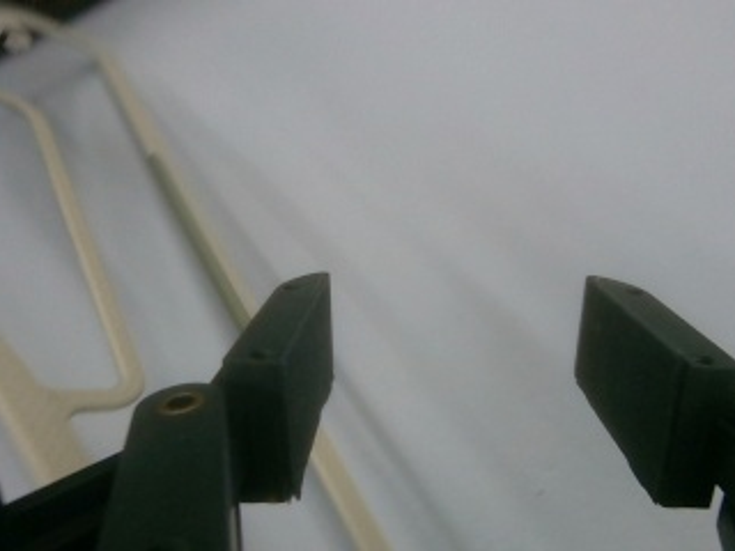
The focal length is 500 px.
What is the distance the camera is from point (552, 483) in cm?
18.7

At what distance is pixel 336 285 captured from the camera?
23.9 cm

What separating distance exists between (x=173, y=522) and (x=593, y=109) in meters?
0.288

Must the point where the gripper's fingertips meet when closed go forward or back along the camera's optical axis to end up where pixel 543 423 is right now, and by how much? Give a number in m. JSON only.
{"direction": "forward", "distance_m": 0.087}

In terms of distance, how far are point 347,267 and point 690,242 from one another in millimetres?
164

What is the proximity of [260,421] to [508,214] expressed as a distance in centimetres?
19.9

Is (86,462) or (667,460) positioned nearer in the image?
(667,460)

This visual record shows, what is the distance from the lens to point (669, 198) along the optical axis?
237 millimetres

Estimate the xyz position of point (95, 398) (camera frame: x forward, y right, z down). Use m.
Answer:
(0.229, -0.118, 0.054)

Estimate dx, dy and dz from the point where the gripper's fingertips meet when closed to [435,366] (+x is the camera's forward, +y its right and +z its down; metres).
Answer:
(0.104, 0.011, 0.033)

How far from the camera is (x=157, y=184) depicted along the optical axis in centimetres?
28.2

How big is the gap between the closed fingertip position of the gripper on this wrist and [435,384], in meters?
0.108

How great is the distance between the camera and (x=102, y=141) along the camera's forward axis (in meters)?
0.303

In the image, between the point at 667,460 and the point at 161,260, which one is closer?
the point at 667,460

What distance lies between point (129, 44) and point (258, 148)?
13.7cm

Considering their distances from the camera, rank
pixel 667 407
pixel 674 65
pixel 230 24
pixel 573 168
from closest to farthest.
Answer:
pixel 667 407, pixel 573 168, pixel 674 65, pixel 230 24

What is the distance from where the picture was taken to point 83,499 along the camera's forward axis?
0.066m

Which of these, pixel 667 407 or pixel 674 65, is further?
pixel 674 65

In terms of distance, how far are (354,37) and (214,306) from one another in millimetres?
194

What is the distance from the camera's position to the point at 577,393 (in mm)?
201

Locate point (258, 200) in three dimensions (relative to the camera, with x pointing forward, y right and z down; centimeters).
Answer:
(26.8, -5.7, -3.9)

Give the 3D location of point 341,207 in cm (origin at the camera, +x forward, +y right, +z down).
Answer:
(25.9, -1.3, -3.5)

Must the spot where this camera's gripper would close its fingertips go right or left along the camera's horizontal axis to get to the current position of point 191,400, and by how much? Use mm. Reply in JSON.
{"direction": "left", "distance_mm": 42}

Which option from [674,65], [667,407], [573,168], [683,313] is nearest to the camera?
[667,407]

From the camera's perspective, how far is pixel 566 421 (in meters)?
0.197

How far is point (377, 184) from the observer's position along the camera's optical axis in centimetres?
26.3

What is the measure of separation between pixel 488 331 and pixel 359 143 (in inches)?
5.06
